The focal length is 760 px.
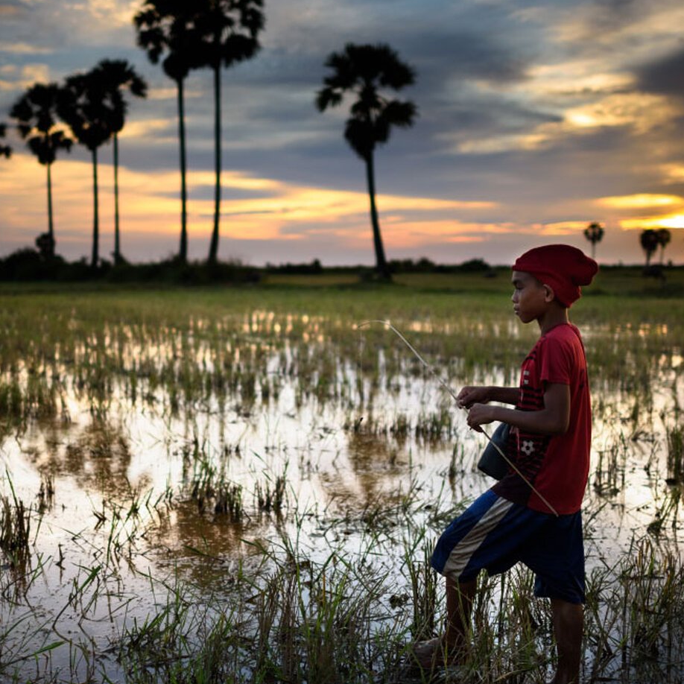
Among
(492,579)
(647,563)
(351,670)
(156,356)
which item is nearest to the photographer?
(351,670)

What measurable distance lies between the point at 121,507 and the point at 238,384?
4.55 m

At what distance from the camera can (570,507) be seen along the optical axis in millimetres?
2657

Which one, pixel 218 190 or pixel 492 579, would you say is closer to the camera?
pixel 492 579

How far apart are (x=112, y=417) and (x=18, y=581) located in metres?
3.81

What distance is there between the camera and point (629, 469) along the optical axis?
18.0 feet

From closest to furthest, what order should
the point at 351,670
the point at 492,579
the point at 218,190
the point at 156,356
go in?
the point at 351,670
the point at 492,579
the point at 156,356
the point at 218,190

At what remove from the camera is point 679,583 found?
10.8ft

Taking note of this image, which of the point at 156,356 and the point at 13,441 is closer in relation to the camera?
the point at 13,441

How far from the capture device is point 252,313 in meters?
19.7

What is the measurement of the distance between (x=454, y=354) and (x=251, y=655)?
930cm

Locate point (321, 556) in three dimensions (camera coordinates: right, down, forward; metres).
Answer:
(-0.10, 1.05, 3.73)

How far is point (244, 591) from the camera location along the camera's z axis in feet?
10.9

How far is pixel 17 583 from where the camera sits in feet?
10.8

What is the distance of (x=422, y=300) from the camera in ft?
85.7

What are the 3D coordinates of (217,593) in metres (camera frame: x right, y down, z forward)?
(-0.53, 1.08, 3.27)

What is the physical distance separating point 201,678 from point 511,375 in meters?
7.87

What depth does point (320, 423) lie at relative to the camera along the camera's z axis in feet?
22.8

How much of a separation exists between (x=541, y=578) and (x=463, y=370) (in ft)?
24.4

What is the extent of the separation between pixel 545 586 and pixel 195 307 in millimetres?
20039

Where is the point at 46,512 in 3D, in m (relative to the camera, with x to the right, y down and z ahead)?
(-1.67, 0.96, 4.25)

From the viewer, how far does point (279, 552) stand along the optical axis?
12.4 ft
